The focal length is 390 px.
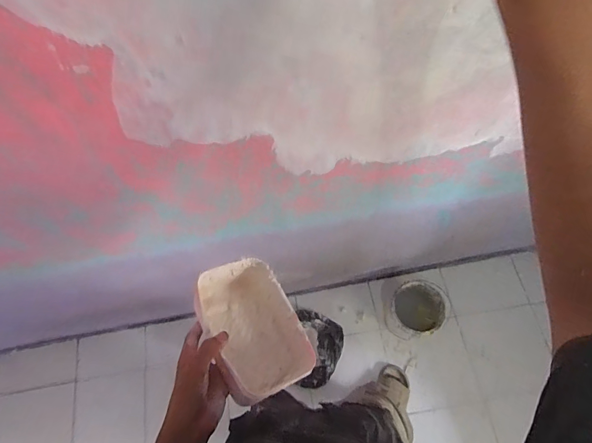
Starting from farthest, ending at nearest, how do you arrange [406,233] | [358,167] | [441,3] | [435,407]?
1. [435,407]
2. [406,233]
3. [358,167]
4. [441,3]

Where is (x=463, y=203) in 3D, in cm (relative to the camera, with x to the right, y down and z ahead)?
(46.0, -5.0, 105.6)

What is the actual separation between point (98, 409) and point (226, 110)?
1.523 meters

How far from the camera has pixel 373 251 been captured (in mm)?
1356

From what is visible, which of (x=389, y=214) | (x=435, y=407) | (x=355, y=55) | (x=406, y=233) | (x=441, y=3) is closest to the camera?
(x=441, y=3)

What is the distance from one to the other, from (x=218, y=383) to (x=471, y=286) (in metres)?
1.355

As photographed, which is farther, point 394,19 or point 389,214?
point 389,214

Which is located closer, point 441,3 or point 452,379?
point 441,3

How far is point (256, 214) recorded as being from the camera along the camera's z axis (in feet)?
2.867

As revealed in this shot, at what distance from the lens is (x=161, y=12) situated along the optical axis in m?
0.389

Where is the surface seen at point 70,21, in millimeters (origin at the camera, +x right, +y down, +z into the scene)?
(-222, -196, 379)

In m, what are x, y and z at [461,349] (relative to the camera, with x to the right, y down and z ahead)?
(0.671, 0.522, 1.566)

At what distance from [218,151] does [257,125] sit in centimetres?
8.4

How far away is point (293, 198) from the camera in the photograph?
0.833m

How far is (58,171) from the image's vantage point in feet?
2.059

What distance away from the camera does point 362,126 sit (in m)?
0.639

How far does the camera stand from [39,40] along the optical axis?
387mm

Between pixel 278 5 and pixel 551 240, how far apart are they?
0.341m

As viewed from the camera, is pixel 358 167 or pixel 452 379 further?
pixel 452 379

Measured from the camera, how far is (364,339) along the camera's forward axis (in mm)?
1592

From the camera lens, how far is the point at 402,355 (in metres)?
1.591

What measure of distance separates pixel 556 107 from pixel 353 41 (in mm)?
269

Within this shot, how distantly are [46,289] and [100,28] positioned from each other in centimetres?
144.3
